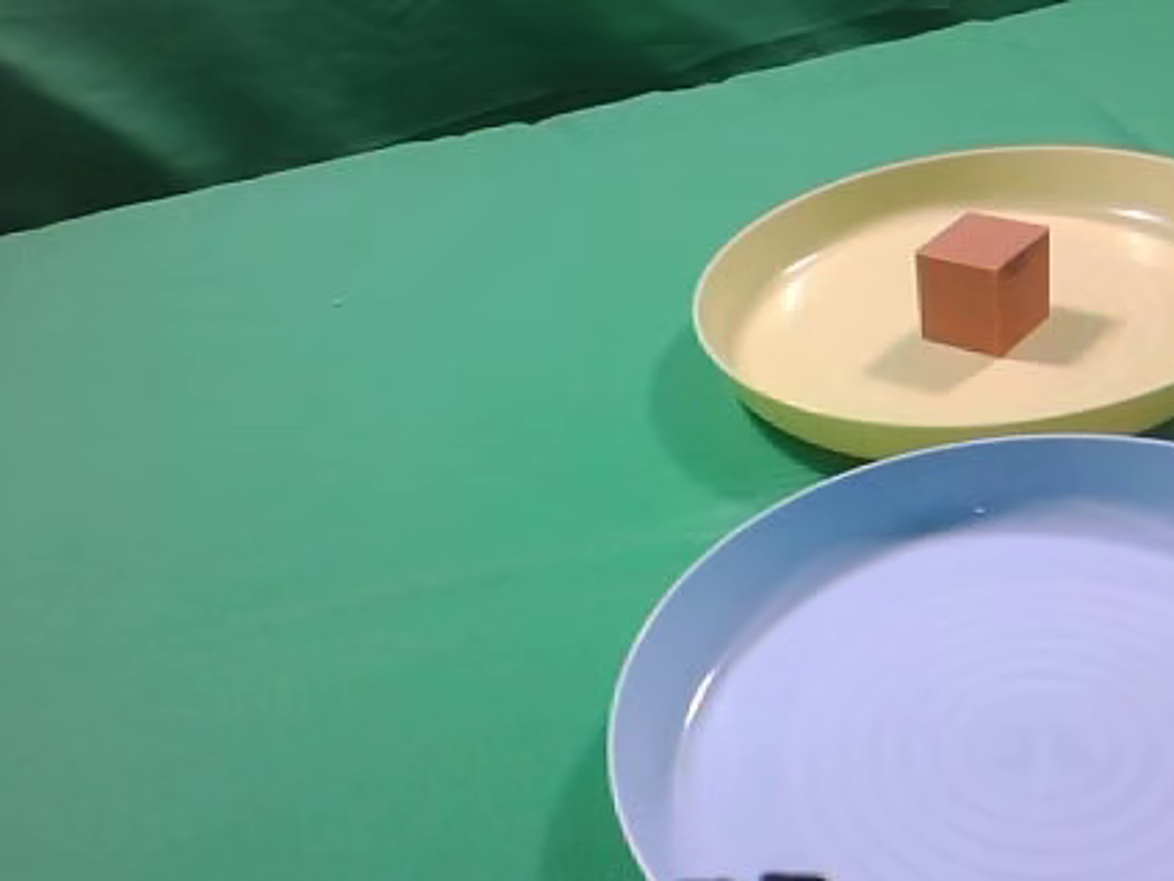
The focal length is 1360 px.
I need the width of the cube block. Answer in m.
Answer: 0.043 m.
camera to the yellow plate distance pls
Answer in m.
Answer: 0.489 m.
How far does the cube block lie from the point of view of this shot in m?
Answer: 0.443 m.
